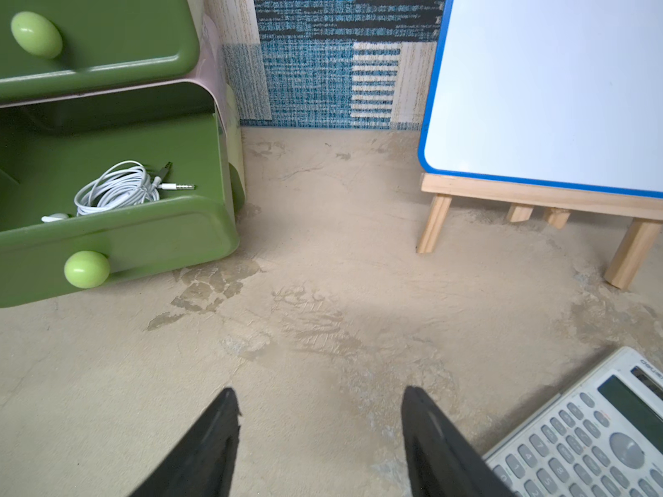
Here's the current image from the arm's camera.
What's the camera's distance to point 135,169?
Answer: About 257 millimeters.
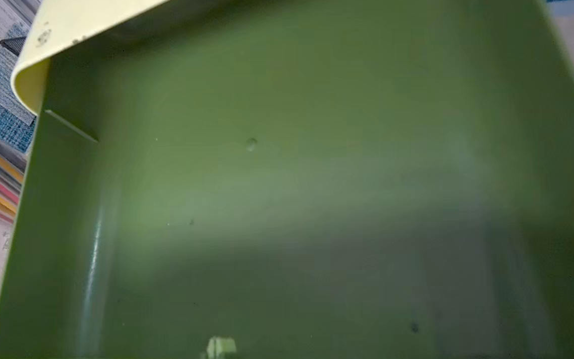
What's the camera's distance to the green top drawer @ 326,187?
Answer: About 132 millimeters.
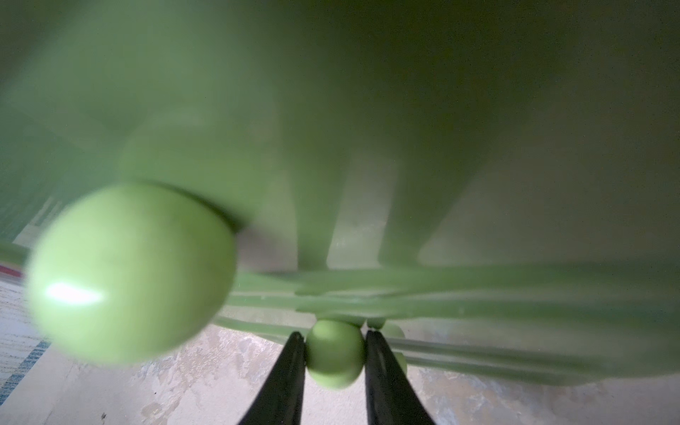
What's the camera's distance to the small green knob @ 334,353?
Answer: About 84 millimeters.
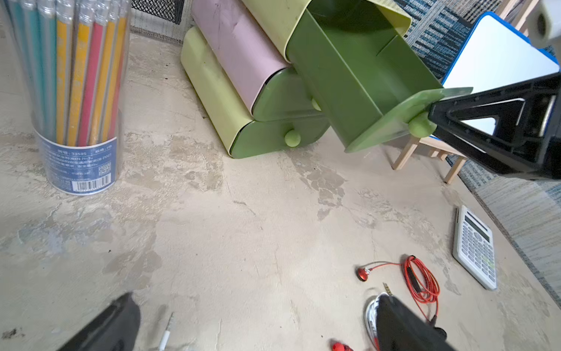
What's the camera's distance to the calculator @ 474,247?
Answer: About 503 millimeters.
